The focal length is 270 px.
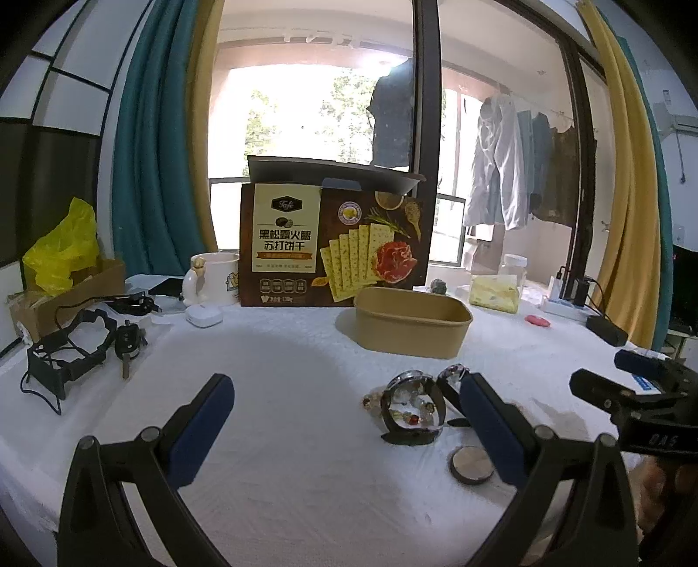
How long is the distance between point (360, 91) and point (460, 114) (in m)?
0.993

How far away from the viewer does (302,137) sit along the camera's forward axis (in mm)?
1370

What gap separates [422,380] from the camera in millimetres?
241

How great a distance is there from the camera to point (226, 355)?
302 mm

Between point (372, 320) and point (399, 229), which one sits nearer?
point (372, 320)

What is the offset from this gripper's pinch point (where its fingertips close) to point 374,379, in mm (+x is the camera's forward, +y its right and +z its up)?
(161, 34, -57)

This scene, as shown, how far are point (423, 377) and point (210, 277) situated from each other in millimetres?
366

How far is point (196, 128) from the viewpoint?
42.1 centimetres

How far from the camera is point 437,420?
0.228 m

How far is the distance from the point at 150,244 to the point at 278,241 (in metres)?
0.379

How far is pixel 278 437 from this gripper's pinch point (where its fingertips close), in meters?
0.118

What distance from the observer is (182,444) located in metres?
0.061

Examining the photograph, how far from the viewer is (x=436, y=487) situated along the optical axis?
15.4 cm

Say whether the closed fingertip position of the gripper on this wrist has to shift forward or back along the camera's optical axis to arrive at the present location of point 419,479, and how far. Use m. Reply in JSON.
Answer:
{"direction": "forward", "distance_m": 0.034}

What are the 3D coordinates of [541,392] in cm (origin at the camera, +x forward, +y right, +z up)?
(25.6, 24.7, -12.0)

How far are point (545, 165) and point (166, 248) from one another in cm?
186.4

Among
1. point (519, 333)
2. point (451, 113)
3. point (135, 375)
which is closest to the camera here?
point (135, 375)

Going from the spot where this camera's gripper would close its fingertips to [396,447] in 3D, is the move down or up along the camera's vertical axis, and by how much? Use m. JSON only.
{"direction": "down", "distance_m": 0.090}

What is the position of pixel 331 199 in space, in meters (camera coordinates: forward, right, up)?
(0.423, -0.022, 0.162)

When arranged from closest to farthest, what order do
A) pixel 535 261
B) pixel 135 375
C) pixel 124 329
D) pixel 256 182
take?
pixel 135 375
pixel 124 329
pixel 256 182
pixel 535 261

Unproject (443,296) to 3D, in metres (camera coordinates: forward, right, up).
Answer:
(0.417, 0.161, 0.002)

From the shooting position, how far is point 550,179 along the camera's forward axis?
114.7 centimetres

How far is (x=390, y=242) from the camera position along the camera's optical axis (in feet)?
1.558

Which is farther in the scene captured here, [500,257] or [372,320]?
[500,257]

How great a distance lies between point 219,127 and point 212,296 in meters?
1.601

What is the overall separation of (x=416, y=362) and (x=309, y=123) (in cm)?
152.5

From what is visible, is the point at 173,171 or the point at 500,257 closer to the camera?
the point at 173,171
